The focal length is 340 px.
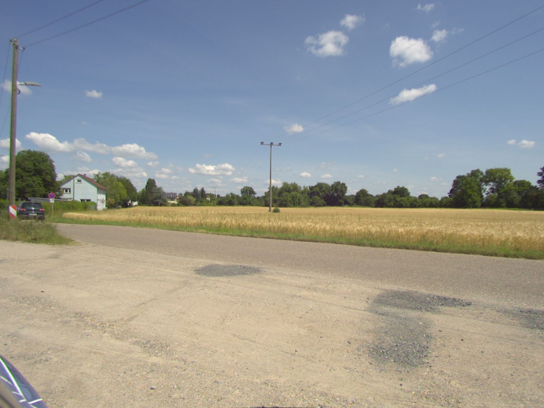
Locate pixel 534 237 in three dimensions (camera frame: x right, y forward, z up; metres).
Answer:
(7.70, 9.84, -0.95)

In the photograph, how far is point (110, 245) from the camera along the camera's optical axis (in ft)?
38.2

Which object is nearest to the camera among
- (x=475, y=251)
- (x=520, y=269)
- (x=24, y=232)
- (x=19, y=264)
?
(x=520, y=269)

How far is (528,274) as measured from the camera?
650 cm

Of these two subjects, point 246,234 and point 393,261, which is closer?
point 393,261

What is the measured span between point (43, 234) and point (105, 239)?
2.04 metres

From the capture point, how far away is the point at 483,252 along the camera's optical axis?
358 inches

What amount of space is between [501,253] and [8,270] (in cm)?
1182

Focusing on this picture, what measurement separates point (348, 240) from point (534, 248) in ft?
18.1

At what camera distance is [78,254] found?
393 inches

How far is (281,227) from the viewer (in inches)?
590

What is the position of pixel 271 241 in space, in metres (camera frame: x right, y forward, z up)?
(-0.01, 12.28, -1.33)

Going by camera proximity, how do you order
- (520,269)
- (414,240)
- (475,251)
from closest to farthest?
1. (520,269)
2. (475,251)
3. (414,240)

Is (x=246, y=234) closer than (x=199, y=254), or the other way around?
(x=199, y=254)

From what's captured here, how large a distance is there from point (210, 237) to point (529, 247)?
11003 millimetres

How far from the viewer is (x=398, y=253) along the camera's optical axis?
9360 millimetres

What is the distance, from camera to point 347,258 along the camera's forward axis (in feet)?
27.9

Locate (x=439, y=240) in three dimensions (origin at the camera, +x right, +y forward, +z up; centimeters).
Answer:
(573, 1150, -121)

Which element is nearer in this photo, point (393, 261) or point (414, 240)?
point (393, 261)

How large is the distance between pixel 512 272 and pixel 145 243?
10.5 metres

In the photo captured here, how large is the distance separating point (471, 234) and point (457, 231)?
39 cm

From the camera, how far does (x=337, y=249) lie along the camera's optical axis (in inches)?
399

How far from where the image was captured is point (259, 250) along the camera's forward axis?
398 inches
